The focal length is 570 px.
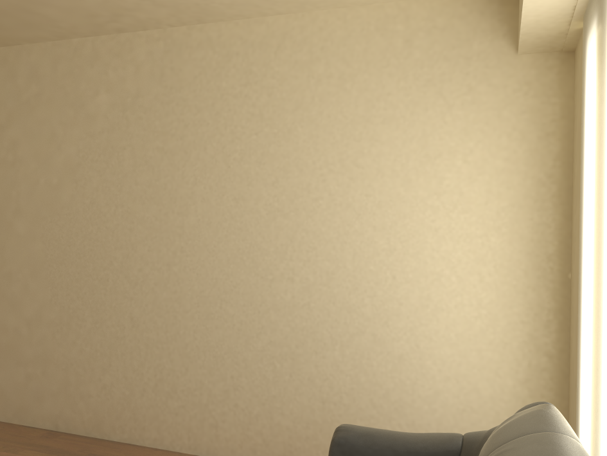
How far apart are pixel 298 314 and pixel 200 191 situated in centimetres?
110

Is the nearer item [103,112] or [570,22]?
[570,22]

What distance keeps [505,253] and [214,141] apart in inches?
80.4

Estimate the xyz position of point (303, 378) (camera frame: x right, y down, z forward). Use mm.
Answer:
(0, 966, 3651)

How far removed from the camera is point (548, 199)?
3254 millimetres

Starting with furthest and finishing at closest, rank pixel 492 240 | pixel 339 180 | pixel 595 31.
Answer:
pixel 339 180 → pixel 492 240 → pixel 595 31

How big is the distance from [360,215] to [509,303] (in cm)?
102

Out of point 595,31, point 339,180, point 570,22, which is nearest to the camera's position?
point 595,31

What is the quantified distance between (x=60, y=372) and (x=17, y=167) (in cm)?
165

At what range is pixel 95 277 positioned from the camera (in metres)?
4.21

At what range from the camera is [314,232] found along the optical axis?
145 inches

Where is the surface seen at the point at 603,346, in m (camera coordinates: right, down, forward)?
(1.08, 0.43, 2.07)

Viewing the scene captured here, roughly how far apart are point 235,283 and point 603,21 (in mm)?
2570

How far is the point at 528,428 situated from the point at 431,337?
1727mm

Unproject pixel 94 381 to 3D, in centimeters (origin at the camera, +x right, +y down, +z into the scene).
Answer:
(-154, 113, 416)

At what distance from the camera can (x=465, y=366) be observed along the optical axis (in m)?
3.34

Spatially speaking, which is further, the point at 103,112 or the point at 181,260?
the point at 103,112

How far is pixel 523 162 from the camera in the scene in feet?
10.9

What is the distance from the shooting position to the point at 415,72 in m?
3.54

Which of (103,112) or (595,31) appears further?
(103,112)

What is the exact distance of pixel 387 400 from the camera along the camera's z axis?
11.4 ft

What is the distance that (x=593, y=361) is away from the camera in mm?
2280

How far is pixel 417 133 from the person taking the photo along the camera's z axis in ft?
11.5
